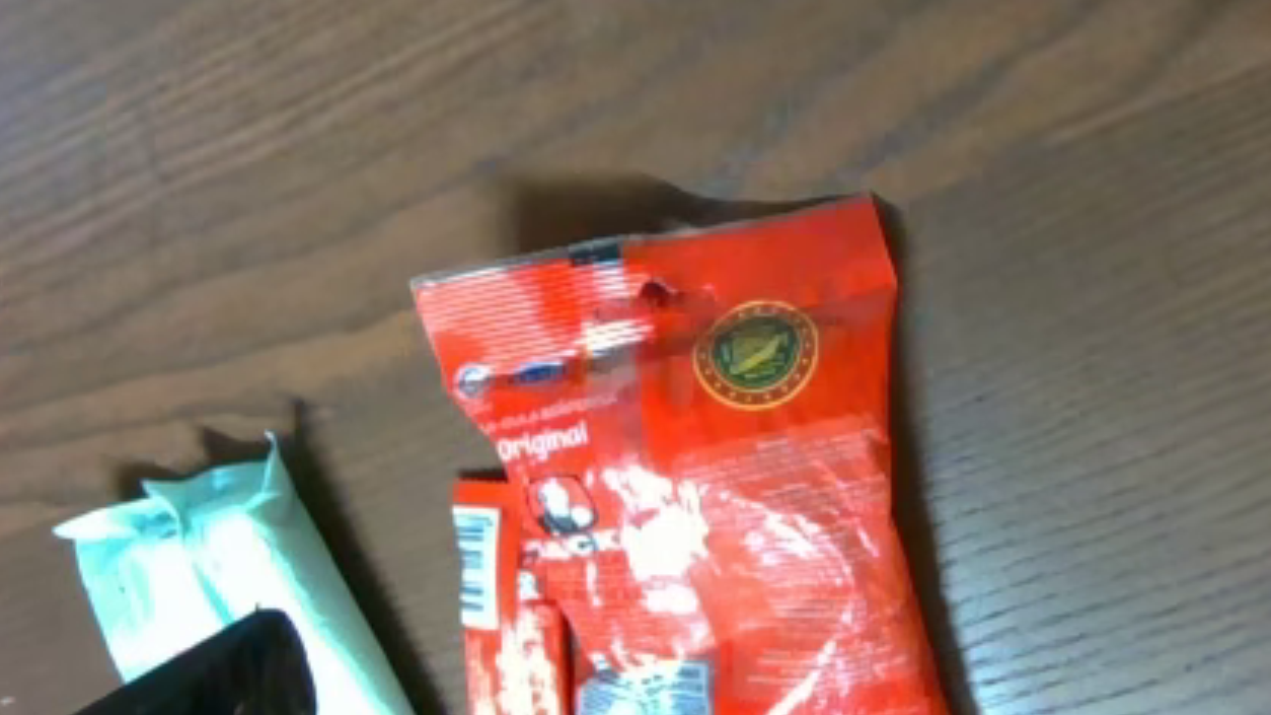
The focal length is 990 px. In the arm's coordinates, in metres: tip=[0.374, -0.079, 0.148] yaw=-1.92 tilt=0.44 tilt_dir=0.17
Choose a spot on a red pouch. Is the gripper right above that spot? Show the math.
Red pouch: pixel (661, 360)
Going straight down, the gripper lands at: (924, 425)
Offset right in the image ≈ -0.058 m
Offset up in the image ≈ 0.017 m
Image right, in the arm's axes = (cos(yaw), sin(yaw)) = (cos(-1.92), sin(-1.92)) = (-0.342, -0.940)
Image up, in the arm's axes = (-sin(yaw), cos(yaw)) = (0.940, -0.342)
Move = offset right * image right + offset up * image up = -0.058 * (-0.342, -0.940) + 0.017 * (0.940, -0.342) = (0.036, 0.049) m
Goal = tip + move = (0.374, -0.079) + (0.036, 0.049) = (0.410, -0.030) m
Distance to move = sqrt(0.036^2 + 0.049^2) = 0.061 m
Lined up (within 0.02 m)? 0.061 >= 0.02, so no
